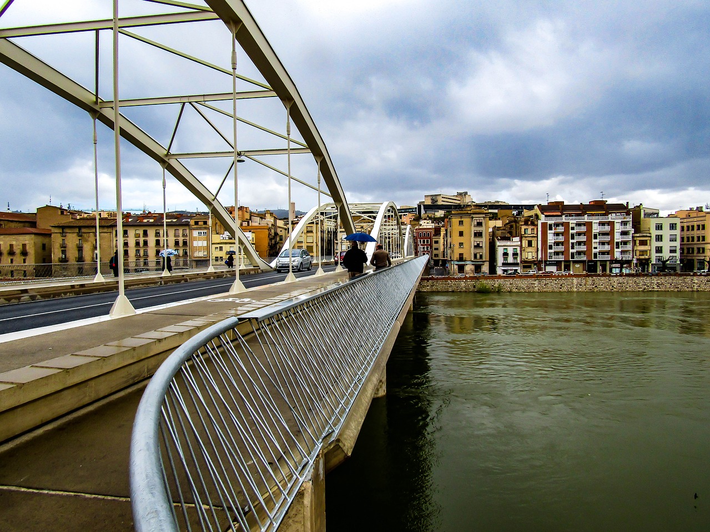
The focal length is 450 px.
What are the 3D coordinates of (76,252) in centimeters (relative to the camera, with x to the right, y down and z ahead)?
(-3287, -157, 5318)

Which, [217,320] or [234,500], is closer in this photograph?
[234,500]

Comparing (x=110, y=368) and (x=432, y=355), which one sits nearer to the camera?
(x=110, y=368)

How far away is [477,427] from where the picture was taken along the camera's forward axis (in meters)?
10.5

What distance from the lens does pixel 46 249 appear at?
5333 centimetres

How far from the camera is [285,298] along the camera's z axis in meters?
8.33

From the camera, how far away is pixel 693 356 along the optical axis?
19.1 m

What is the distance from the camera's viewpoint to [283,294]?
9.41 metres

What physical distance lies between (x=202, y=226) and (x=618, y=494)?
2745 inches

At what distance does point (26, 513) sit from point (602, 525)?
774 cm

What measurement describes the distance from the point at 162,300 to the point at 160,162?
33.2 feet

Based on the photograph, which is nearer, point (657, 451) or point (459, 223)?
point (657, 451)

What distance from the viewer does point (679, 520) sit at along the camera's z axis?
23.5 ft

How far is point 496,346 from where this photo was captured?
69.3ft

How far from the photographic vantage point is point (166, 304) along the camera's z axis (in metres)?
8.63

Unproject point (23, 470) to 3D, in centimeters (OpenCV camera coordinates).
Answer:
(-185, 114, 250)

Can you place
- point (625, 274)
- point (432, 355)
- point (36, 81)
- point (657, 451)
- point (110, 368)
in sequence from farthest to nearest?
point (625, 274) → point (432, 355) → point (36, 81) → point (657, 451) → point (110, 368)

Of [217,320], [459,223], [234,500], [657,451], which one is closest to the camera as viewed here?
[234,500]

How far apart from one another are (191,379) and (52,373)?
131cm

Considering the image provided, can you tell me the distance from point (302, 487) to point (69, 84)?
44.4 feet

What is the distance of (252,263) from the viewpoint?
2741 cm

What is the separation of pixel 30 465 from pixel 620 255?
78065 millimetres

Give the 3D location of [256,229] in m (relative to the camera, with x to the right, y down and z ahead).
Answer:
(-15.13, -5.55, 69.26)
